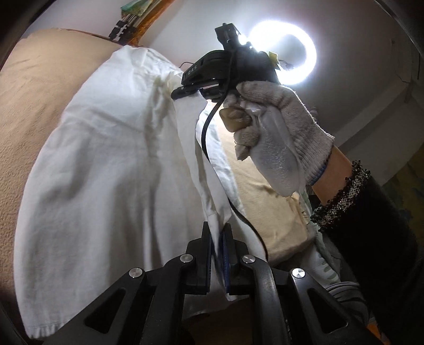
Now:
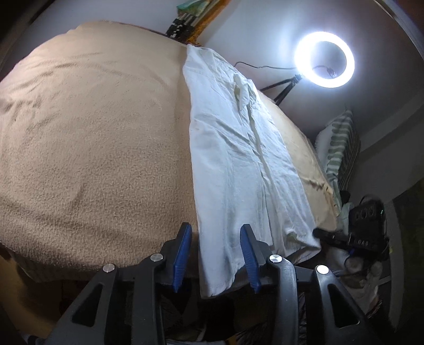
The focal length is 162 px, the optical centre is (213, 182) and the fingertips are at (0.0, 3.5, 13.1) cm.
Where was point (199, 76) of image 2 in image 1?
[111, 70]
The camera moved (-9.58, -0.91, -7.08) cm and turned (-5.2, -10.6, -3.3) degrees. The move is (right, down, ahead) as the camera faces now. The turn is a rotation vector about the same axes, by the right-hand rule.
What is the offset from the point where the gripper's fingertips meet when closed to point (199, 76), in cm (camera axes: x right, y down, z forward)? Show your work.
In image 1: (111, 70)
Lens distortion: too large to triangulate
Estimated depth ≈ 25.8 cm
Right of the camera ≈ -2.6 cm
Down from the camera ≈ -19.9 cm
From the fingertips = (right, down, depth) − fingertips = (-2.6, -19.9, 25.8) − (0.0, 3.5, 13.1) = (-2.6, -23.4, 12.7) cm
Would the fingertips close on that exact spot? no
